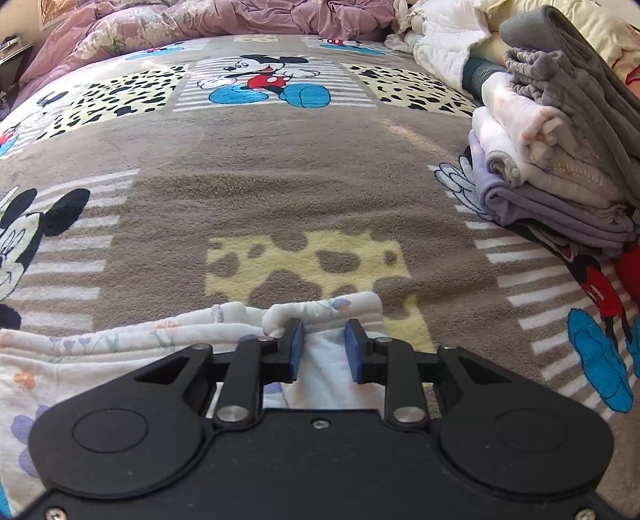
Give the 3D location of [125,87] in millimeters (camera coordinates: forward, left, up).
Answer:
(438, 402, 349)

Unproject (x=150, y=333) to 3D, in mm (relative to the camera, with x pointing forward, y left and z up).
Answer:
(141, 94, -42)

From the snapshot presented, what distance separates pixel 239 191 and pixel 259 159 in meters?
0.053

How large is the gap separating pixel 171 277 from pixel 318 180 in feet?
0.505

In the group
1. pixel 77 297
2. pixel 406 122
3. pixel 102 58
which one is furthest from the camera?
pixel 102 58

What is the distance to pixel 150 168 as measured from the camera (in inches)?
9.94

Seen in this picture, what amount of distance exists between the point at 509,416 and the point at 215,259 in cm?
19.1

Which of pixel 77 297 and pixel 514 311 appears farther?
pixel 514 311

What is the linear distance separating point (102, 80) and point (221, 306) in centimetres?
74.1

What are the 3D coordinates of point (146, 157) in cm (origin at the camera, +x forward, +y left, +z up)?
(26.5, 18.6, 10.6)

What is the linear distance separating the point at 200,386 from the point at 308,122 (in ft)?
1.119

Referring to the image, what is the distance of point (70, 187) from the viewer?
0.226m

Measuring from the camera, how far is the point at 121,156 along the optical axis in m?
0.266

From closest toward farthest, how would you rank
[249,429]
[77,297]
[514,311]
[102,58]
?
[249,429] < [77,297] < [514,311] < [102,58]

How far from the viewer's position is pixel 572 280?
0.235 m

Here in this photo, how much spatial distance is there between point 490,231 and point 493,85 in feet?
0.612

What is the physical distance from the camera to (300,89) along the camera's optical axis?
0.425 metres

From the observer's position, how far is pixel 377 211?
0.824 feet

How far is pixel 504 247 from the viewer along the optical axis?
0.248 meters

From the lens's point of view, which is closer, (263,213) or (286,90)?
(263,213)

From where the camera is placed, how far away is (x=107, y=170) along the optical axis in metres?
0.248

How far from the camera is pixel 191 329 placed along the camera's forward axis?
14.3cm

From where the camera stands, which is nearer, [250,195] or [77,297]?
[77,297]
